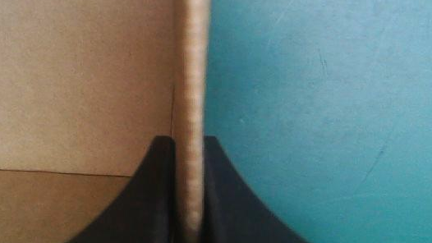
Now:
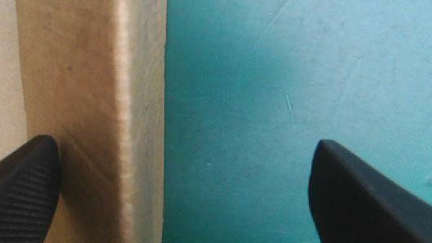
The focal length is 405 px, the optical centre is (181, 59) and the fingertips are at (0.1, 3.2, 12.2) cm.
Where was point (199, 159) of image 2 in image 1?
[233, 115]
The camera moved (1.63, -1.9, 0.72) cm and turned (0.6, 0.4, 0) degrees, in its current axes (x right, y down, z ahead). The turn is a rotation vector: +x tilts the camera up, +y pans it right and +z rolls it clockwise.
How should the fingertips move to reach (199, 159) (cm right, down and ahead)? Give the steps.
Same point in image 1: (233, 115)
Lens distortion: small
Corrected for the turn = (233, 115) rotated by (-0.6, -0.4, 0) degrees = (230, 119)
Shift in y = 119 - 159 = -40 px
Pixels from centre = 119 - 59 = 60 px
Depth = (focal length * move down - pixels from centre * move ahead) / shift = (405 * (-1.9) - 60 * 0.72) / (-40) = (-769.5 - 43.2) / (-40) = -812.7 / (-40) = 20.3 cm
Right of the camera = (x - centre x) * depth / focal length = (199 - 181) * 20.3 / 405 = 0.9 cm
Down from the camera = (y - centre y) * depth / focal length = (159 - 59) * 20.3 / 405 = 5.0 cm
From the fingertips = (right, down, depth) - fingertips = (0.9, 5.0, 20.3) - (0.1, 3.2, 12.2) = (0.8, 1.8, 8.1) cm
Is that point where the fingertips would close? no
